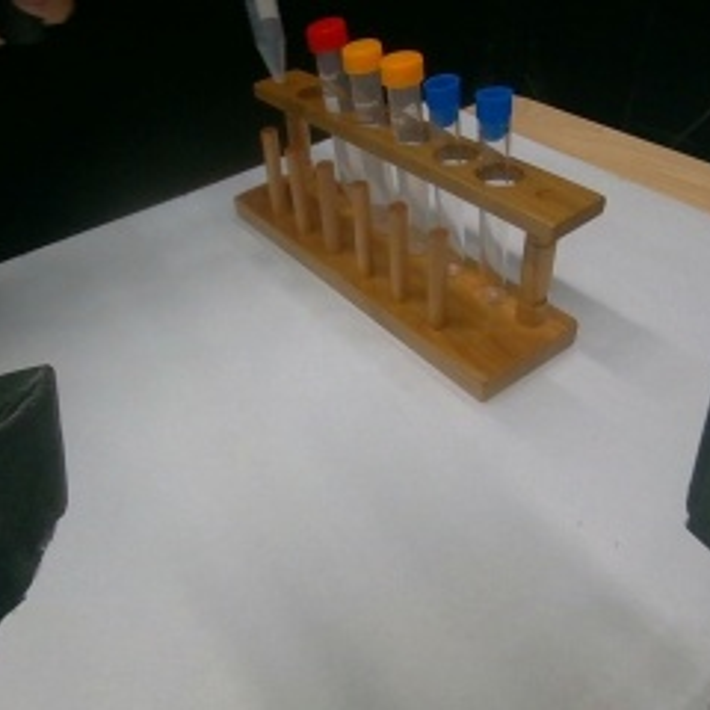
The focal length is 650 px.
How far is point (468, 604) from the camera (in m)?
0.24
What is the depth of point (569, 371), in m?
0.32
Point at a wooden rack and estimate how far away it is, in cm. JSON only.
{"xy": [486, 338], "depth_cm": 32.1}
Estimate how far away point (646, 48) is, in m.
1.32
